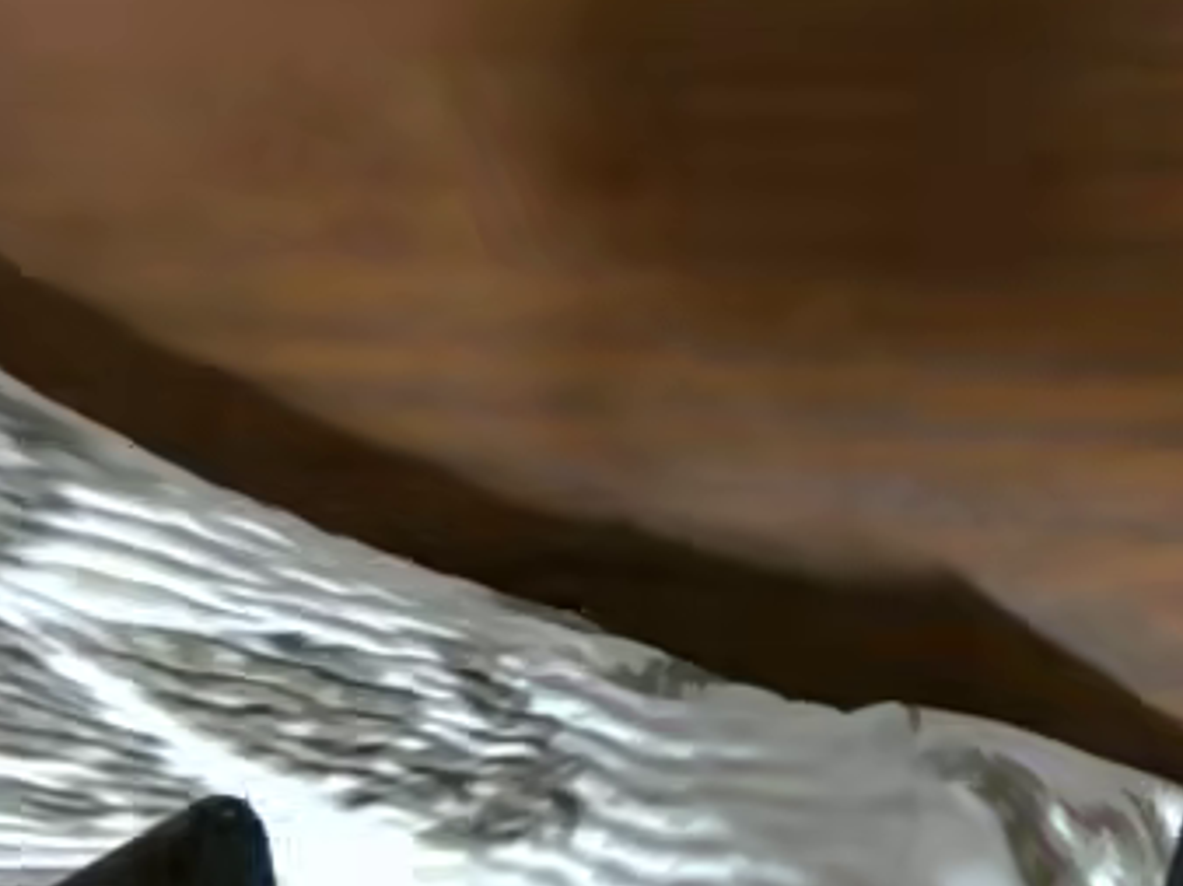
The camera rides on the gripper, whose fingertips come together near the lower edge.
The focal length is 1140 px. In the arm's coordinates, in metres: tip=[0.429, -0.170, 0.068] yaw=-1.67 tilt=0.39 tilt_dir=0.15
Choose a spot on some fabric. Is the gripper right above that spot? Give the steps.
Fabric: at (659, 810)
Spot straight below the gripper: (746, 642)
Gap right in the picture ~ -0.010 m
Gap up in the picture ~ -0.015 m
Picture right, in the arm's axes = (cos(yaw), sin(yaw)) = (cos(-1.67), sin(-1.67)) = (-0.099, -0.995)
Picture up, in the arm's axes = (-sin(yaw), cos(yaw)) = (0.995, -0.099)
Move = gap right * picture right + gap up * picture up = -0.010 * (-0.099, -0.995) + (-0.015) * (0.995, -0.099) = (-0.014, 0.011) m
New position = tip + move = (0.429, -0.170) + (-0.014, 0.011) = (0.415, -0.159) m
Distance to move = sqrt((-0.014)**2 + 0.011**2) = 0.018 m
Lined up (within 0.02 m)? 0.018 < 0.02, so yes
